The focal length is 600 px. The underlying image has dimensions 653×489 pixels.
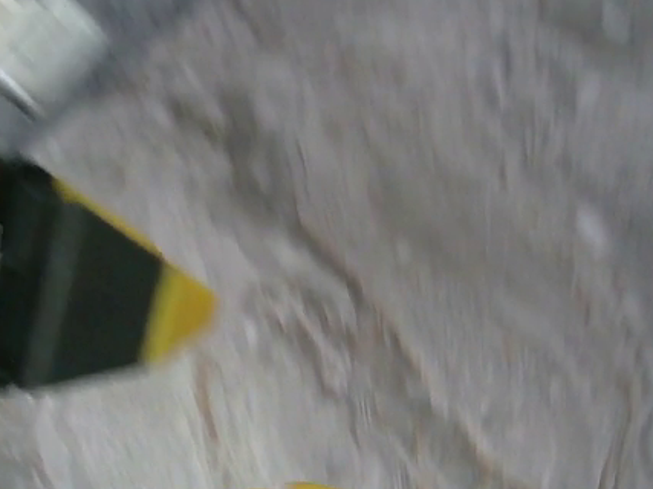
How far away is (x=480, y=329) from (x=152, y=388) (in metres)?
0.220

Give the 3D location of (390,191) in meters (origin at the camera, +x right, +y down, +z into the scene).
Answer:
(0.045, -0.037, 0.433)

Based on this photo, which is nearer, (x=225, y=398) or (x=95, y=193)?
(x=225, y=398)

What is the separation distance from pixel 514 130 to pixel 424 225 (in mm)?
94

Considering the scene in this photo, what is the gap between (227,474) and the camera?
35.4 cm

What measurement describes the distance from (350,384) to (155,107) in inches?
12.96

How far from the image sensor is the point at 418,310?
1.246 ft

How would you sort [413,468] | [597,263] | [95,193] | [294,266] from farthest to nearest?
[95,193], [294,266], [597,263], [413,468]

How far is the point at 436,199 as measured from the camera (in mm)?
419

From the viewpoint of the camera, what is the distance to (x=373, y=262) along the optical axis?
1.333ft

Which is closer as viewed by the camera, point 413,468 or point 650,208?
point 413,468

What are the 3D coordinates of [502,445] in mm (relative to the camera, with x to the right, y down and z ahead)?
(95, 110, 326)

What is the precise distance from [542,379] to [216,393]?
19.9cm

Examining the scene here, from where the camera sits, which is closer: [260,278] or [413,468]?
[413,468]

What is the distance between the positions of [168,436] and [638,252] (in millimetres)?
310

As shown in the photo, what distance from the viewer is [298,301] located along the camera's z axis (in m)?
0.405

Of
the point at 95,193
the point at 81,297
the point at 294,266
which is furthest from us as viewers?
the point at 95,193

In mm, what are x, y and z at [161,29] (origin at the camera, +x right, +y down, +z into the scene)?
(-171, -221, 617)

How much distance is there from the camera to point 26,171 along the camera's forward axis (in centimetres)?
22.6

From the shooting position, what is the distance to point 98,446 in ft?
1.263

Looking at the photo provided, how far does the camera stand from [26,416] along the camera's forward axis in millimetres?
412

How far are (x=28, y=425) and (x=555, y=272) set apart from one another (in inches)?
14.70

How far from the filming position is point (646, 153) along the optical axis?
1.305ft
